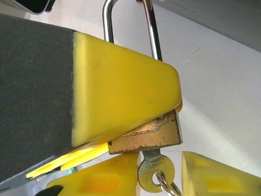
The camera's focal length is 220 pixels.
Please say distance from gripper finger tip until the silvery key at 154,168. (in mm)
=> 9 mm
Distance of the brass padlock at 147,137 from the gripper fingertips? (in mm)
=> 19 mm
